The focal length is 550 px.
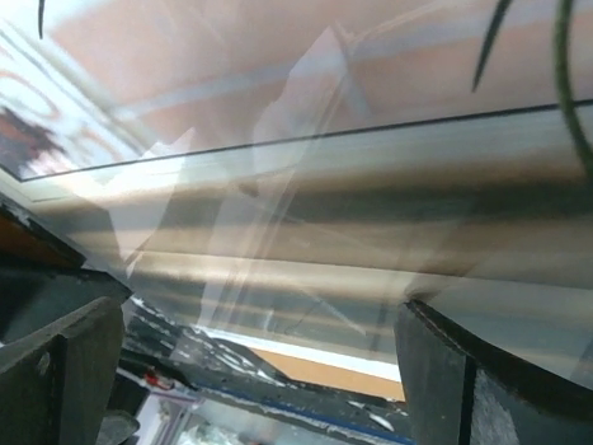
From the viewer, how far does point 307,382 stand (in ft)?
1.034

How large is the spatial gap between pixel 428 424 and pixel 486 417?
1.38 inches

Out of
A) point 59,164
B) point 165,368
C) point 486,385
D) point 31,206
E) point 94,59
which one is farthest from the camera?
point 165,368

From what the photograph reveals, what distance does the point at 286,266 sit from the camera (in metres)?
0.163

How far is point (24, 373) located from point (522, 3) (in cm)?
9.2

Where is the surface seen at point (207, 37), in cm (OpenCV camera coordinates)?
(-1.4, -3.0, 9.0)

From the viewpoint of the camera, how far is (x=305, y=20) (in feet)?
0.257

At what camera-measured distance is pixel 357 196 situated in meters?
0.113

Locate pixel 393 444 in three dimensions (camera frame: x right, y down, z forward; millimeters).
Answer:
(63, 146, 358)

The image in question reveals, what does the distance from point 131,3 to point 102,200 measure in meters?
0.099

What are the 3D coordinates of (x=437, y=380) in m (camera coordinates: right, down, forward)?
(0.028, 0.032, 0.110)

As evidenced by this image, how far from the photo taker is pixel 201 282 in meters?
0.215

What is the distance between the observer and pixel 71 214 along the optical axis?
0.205 meters

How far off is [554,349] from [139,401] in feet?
1.827

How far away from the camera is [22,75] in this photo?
5.01 inches

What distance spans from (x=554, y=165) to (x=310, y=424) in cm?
40.3

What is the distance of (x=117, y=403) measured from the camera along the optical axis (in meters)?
0.583

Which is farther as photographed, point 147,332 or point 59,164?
point 147,332

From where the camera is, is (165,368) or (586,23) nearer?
(586,23)

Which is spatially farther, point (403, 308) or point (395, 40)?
point (403, 308)

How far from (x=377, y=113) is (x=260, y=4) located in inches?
0.97

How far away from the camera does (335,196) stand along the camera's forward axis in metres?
0.117

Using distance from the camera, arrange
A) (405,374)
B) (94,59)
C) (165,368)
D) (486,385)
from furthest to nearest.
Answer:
(165,368) → (405,374) → (94,59) → (486,385)
